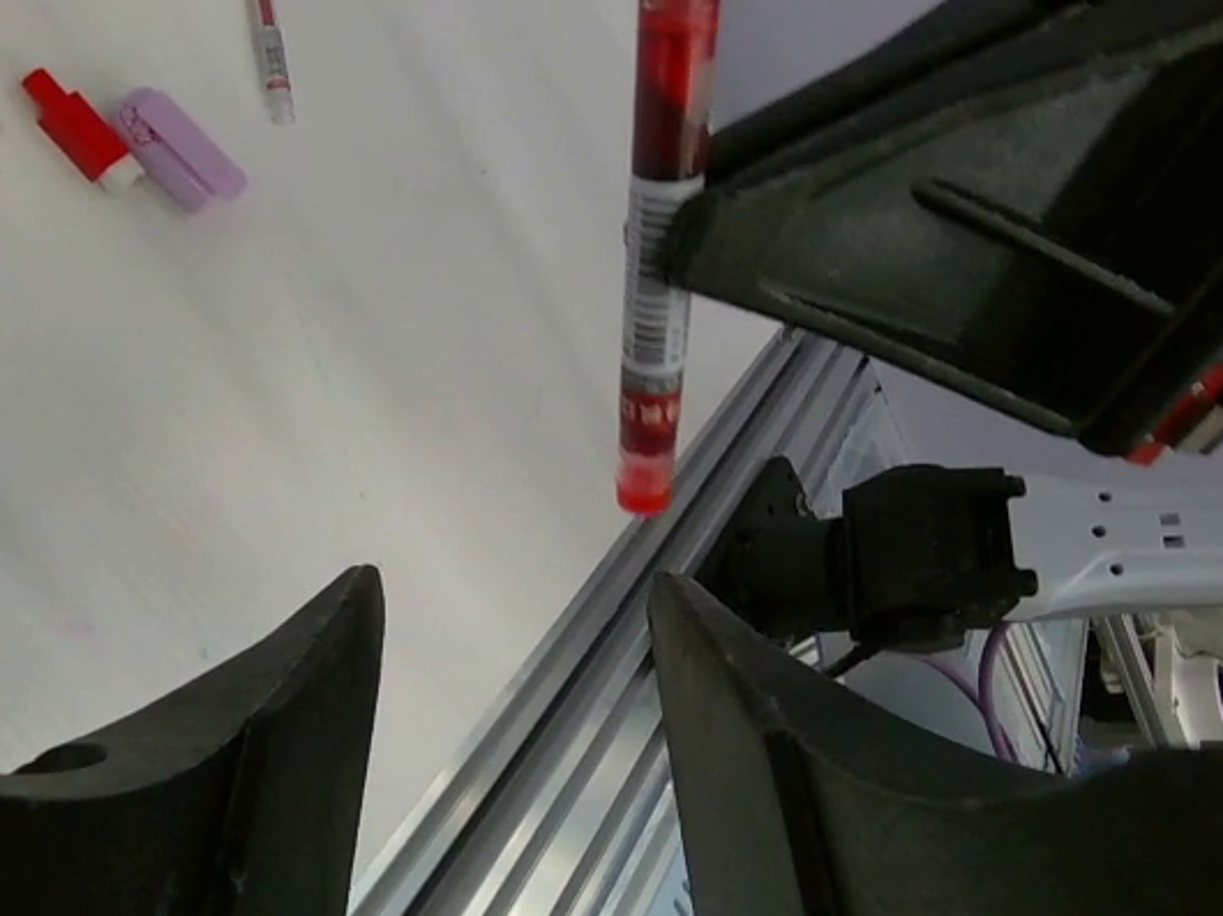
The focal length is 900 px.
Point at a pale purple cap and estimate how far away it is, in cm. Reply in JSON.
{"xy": [171, 146], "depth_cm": 29.6}
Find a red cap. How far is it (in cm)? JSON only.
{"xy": [68, 118], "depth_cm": 27.8}
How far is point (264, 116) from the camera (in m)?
0.345
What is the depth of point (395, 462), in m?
0.360
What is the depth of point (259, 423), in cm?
31.8
